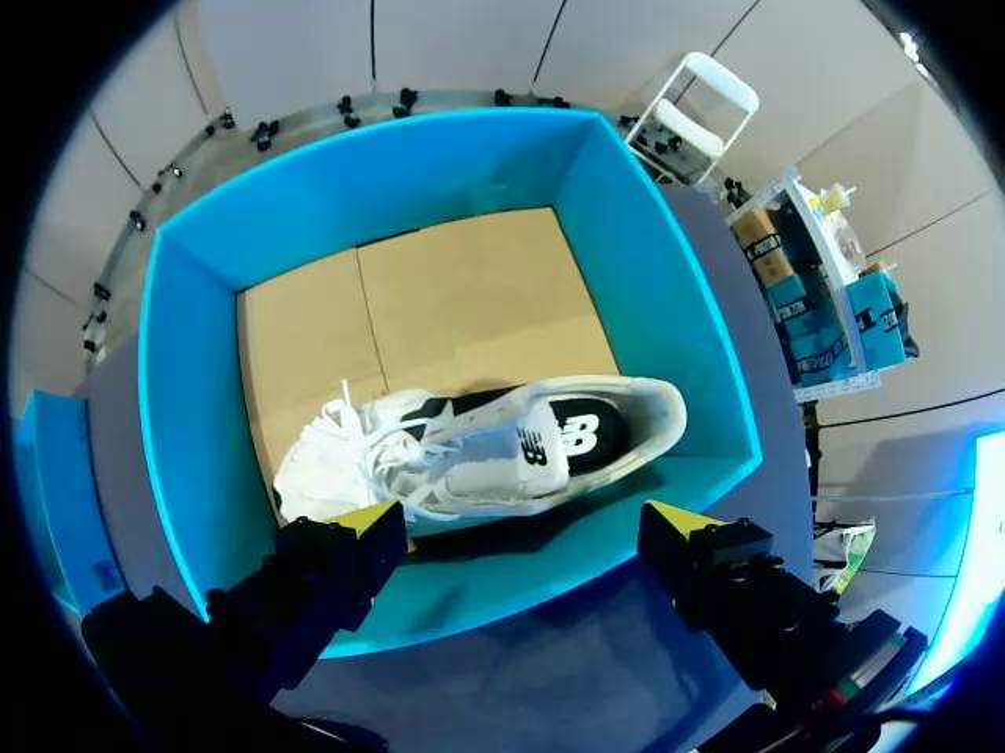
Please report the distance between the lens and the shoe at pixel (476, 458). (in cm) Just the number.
17.9

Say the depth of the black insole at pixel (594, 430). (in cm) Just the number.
25.1

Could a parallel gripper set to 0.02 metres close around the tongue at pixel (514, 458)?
no

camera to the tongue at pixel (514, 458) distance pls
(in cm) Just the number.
17.9

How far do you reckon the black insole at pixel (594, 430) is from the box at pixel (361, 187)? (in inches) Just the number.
10.5

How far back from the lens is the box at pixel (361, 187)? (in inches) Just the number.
8.0

